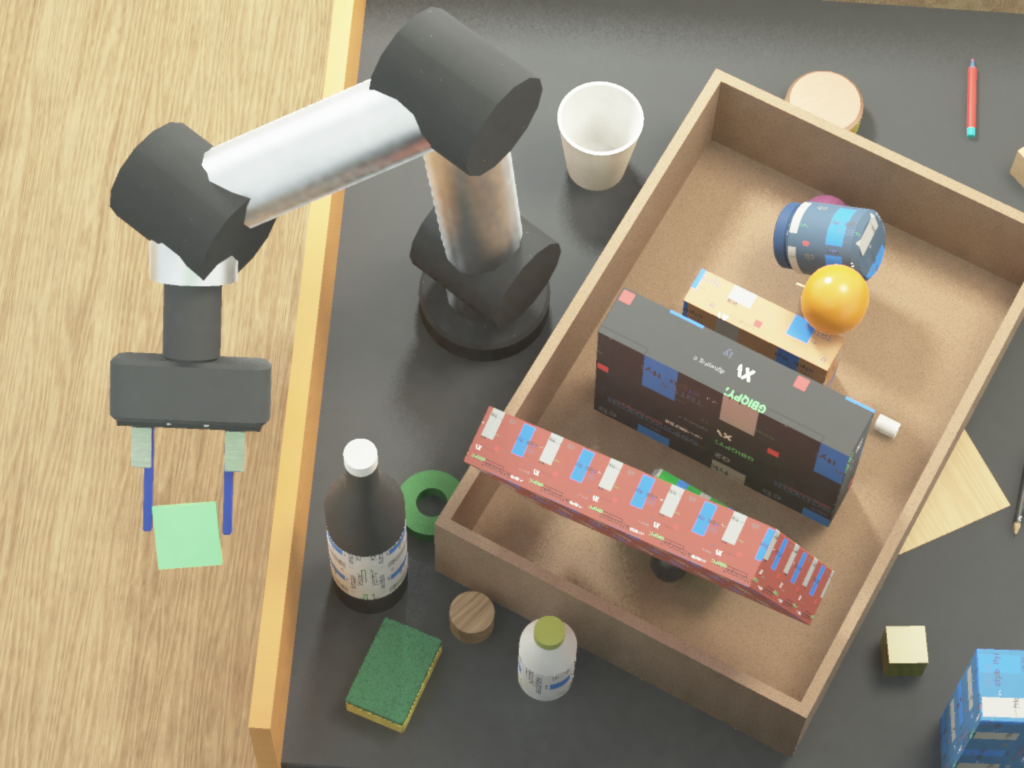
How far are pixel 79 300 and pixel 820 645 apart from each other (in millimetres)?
1513

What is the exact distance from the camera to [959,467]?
8.598 feet

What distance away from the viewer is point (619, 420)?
8.630 feet

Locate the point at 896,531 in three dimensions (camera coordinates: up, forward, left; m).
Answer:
(-0.143, 2.459, -0.372)

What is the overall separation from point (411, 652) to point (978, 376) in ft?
2.055

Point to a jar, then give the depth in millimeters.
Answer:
[828,238], 2602 millimeters

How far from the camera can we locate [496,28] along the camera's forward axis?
285.0cm

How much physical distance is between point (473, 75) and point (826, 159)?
2.039 ft

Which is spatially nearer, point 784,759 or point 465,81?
point 465,81

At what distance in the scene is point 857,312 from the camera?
2547 millimetres

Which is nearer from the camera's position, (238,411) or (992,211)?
(238,411)

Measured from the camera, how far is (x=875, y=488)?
2607 millimetres

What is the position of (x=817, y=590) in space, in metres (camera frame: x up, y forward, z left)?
(-0.193, 2.376, -0.285)

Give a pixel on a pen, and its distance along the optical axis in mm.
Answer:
(971, 100), 2810 mm

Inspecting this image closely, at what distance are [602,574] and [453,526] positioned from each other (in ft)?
0.624

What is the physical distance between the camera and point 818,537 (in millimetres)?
2582

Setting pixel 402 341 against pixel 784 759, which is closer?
pixel 784 759

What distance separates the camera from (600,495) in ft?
7.507

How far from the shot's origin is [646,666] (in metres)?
2.478
